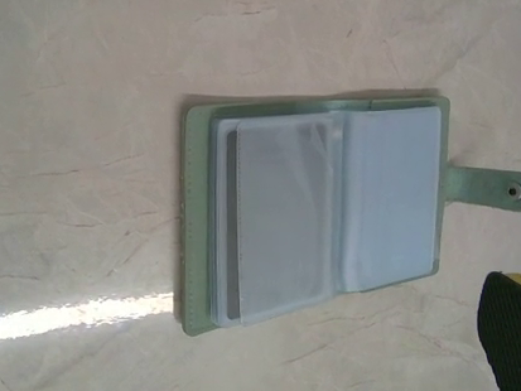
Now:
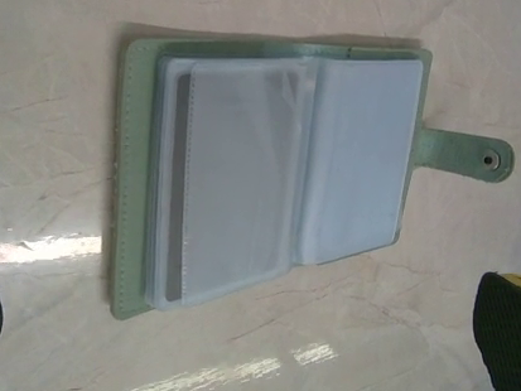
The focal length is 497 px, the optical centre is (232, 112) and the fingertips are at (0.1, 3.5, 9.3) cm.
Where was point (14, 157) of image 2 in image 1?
[106, 201]
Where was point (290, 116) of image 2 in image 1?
[322, 161]
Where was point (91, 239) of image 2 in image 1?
[165, 267]
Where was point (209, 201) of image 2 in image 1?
[258, 234]
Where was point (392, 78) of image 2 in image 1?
[413, 124]
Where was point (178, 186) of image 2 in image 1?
[232, 221]
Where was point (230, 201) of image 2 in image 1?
[276, 234]
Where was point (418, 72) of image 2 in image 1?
[436, 117]
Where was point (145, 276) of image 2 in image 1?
[210, 298]
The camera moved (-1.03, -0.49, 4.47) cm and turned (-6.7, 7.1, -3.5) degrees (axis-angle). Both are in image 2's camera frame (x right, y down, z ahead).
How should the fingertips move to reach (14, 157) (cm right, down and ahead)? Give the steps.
Match in image 1: (106, 201)
Lens distortion: small
Without the rotation = (106, 201) rotated by (6.7, -7.1, 3.5) degrees = (36, 134)
Parallax in y = 134 − 157 = -23 px
Pixels from centre = 134 − 112 = 22 px
Depth = (focal length × move down − pixels from centre × move ahead) ÷ parallax = (497 × (-0.49) − 22 × 4.47) ÷ (-23) = (-243.53 − 98.34) ÷ (-23) = -341.87 ÷ (-23) = 14.9 cm
Right of the camera = (x − centre x) × depth ÷ focal length = (14 − 232) × 14.9 ÷ 497 = -6.5 cm
Down from the camera = (y − centre y) × depth ÷ focal length = (157 − 112) × 14.9 ÷ 497 = 1.3 cm
Offset = (right, down, depth) − fingertips = (-6.5, 1.3, 14.9) − (0.1, 3.5, 9.3) = (-6.6, -2.2, 5.6) cm
Between the fingers? no
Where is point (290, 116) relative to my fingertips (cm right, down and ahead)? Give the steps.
Match in image 1: (322, 161)
Lens distortion: small
Without the rotation = (322, 161) rotated by (6.7, -7.1, 3.5) degrees = (258, 106)
Parallax in x = 258 − 290 = -32 px
Pixels from centre = 258 − 232 = 26 px
Depth = (focal length × move right − pixels from centre × move ahead) ÷ parallax = (497 × (-1.03) − 26 × 4.47) ÷ (-32) = (-511.91 − 116.22) ÷ (-32) = -628.13 ÷ (-32) = 19.6 cm
Right of the camera = (x − centre x) × depth ÷ focal length = (290 − 232) × 19.6 ÷ 497 = 2.3 cm
Down from the camera = (y − centre y) × depth ÷ focal length = (116 − 112) × 19.6 ÷ 497 = 0.2 cm
Offset = (right, down, depth) − fingertips = (2.3, 0.2, 19.6) − (0.1, 3.5, 9.3) = (2.2, -3.3, 10.3) cm
Between the fingers? no
